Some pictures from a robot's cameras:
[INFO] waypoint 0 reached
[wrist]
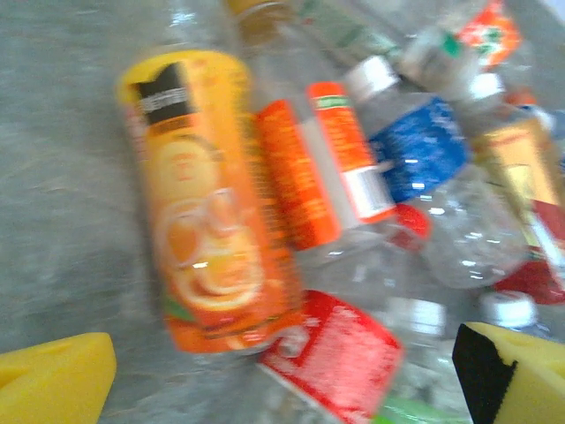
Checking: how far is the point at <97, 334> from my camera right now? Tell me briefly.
The point at <97, 334> sits about 90 mm away.
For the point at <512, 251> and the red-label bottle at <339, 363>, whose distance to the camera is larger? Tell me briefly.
The point at <512, 251>, by depth.
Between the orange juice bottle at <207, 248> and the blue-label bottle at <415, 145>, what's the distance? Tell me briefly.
About 138 mm apart.
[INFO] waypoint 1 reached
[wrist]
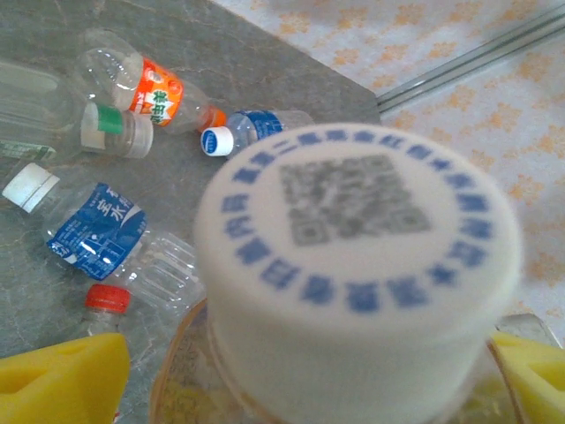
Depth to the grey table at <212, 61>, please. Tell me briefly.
Maybe 442 mm.
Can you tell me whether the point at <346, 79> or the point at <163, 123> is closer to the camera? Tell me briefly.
Should be the point at <163, 123>.
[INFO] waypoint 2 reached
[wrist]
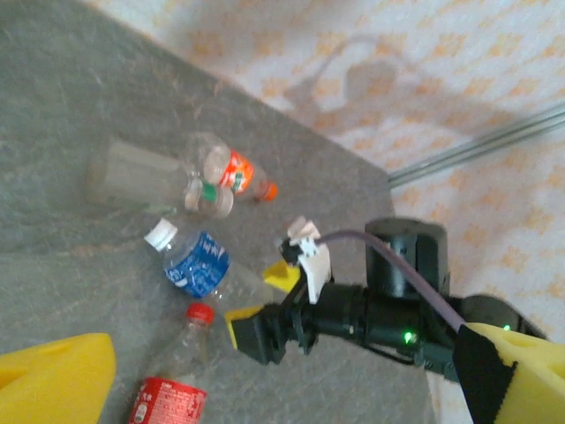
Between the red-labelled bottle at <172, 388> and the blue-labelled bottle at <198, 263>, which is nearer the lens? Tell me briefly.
The nearer one is the red-labelled bottle.
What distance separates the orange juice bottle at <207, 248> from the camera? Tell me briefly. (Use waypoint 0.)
Approximately 136 mm.
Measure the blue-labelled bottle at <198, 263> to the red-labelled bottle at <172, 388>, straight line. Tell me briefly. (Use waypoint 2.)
Roughly 119 mm in a straight line.
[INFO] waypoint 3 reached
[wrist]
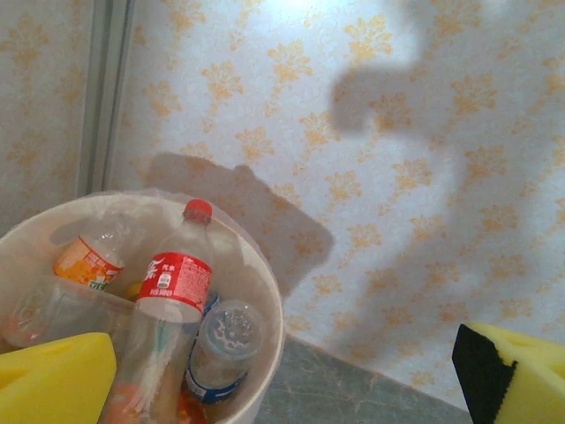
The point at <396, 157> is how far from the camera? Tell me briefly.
Approximately 470 mm.
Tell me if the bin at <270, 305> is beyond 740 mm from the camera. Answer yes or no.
no
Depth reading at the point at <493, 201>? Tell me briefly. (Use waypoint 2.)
Roughly 779 mm from the viewpoint.
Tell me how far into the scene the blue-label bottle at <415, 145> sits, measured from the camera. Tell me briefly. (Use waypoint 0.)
I'd estimate 203 mm.
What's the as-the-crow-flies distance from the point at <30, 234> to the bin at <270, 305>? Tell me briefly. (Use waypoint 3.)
Somewhere around 238 mm.
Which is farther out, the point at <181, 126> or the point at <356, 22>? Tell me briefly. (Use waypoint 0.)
I'd go with the point at <356, 22>.
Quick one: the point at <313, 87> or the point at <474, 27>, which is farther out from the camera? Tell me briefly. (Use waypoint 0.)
Farther: the point at <474, 27>
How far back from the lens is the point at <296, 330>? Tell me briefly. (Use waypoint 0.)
166 mm, roughly.
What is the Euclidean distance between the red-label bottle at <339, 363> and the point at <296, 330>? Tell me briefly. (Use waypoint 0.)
That's roughly 25 mm.
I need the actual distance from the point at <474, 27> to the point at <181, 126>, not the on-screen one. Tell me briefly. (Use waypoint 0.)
About 254 mm.
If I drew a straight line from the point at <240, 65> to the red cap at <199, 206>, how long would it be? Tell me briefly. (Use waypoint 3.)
Around 194 mm.
